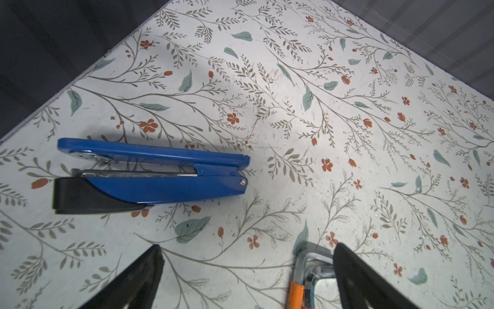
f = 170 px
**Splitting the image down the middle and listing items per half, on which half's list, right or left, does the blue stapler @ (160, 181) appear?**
left

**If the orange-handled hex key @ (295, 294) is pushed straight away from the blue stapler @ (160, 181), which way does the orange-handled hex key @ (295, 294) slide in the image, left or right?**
right

